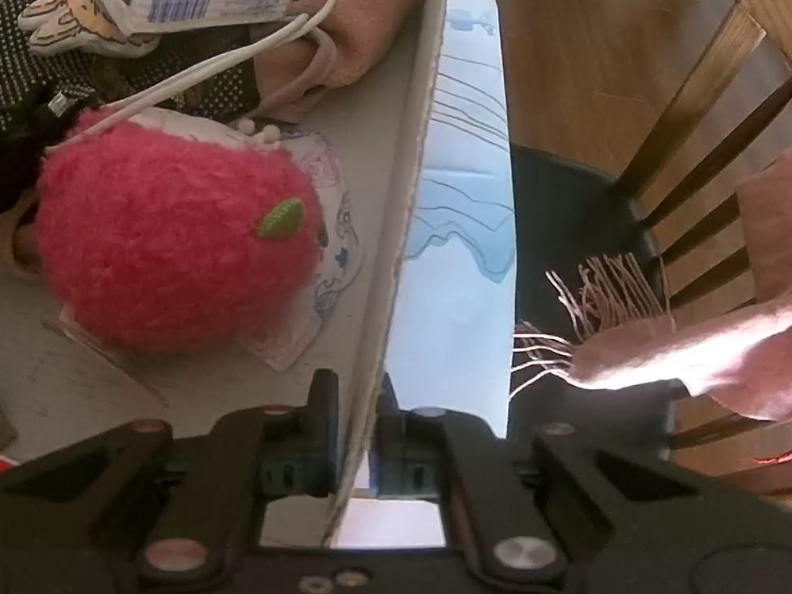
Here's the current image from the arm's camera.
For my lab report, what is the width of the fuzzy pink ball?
2.5 inches
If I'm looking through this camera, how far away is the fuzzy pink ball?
6.0 inches
